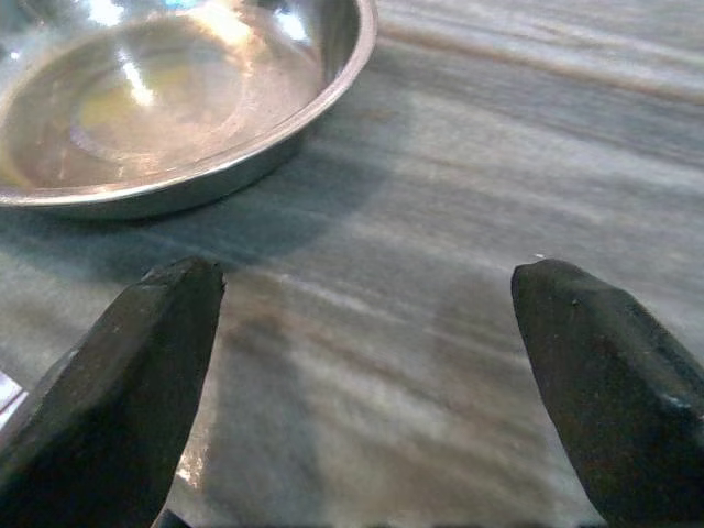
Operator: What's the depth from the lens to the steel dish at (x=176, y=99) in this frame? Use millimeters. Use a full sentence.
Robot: Along the camera's viewing axis, the steel dish at (x=176, y=99) is 173 millimeters out.
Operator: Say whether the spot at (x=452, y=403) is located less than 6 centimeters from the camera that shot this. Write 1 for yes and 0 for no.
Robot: 0
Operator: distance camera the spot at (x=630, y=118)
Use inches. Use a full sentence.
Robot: The z-distance from the camera to the spot at (x=630, y=118) is 6.3 inches.
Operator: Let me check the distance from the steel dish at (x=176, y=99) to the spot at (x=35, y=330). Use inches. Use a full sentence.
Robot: The Euclidean distance from the steel dish at (x=176, y=99) to the spot at (x=35, y=330) measures 3.9 inches.
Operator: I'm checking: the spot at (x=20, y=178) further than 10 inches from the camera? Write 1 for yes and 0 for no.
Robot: 0
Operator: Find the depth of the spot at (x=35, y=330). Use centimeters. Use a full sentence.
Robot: Looking through the camera, the spot at (x=35, y=330) is about 12.1 centimeters away.
